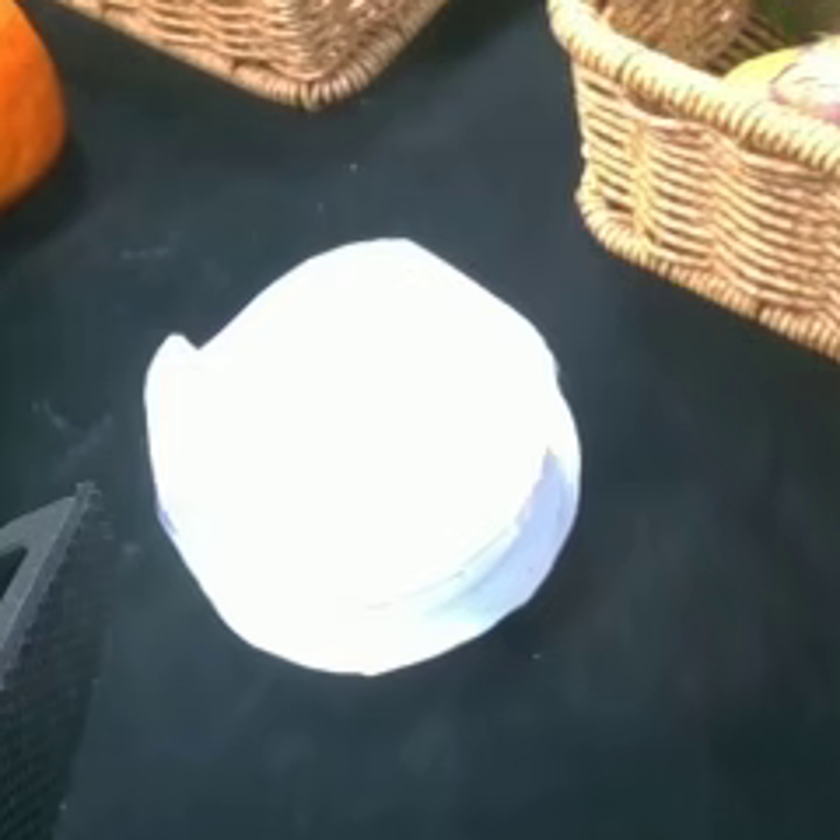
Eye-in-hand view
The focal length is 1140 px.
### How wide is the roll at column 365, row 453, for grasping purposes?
9.9 centimeters

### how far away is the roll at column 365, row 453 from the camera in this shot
26.6 centimeters

